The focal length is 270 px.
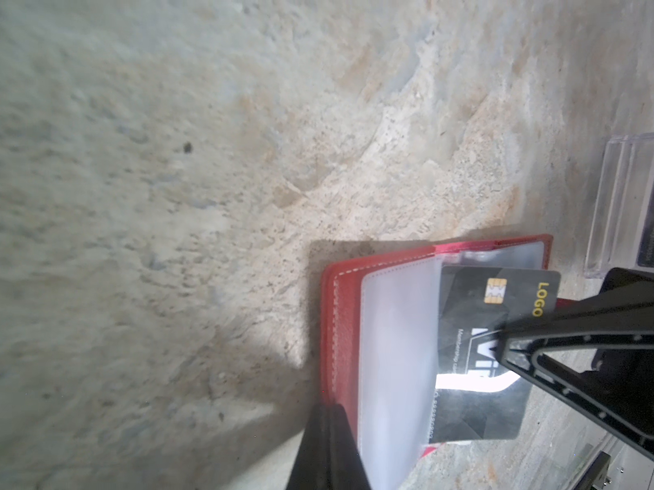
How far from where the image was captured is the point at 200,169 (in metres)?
0.064

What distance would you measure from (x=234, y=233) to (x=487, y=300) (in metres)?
0.117

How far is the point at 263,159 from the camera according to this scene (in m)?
0.072

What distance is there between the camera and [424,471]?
5.53 inches

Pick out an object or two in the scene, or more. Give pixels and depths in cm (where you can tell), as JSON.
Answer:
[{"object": "clear box", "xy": [626, 203]}, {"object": "lifted clear sleeve", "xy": [396, 339]}, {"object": "black card", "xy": [469, 305], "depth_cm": 12.6}]

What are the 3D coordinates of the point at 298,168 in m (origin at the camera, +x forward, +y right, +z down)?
(0.077, -0.008, -0.020)

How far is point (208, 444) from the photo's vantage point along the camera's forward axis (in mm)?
73

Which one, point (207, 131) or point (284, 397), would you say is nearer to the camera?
point (207, 131)

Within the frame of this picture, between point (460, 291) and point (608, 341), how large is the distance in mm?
67

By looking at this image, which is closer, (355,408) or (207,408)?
(207,408)

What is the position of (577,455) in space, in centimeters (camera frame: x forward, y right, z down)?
(34.4, 32.7, 25.7)

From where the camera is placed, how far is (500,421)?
0.141 meters

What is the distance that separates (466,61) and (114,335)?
0.465 ft

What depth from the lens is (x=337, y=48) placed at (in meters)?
0.079

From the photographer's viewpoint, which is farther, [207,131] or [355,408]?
[355,408]

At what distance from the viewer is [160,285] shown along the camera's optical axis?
0.205 feet

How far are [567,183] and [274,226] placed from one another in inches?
8.28

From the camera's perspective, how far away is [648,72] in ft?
0.797
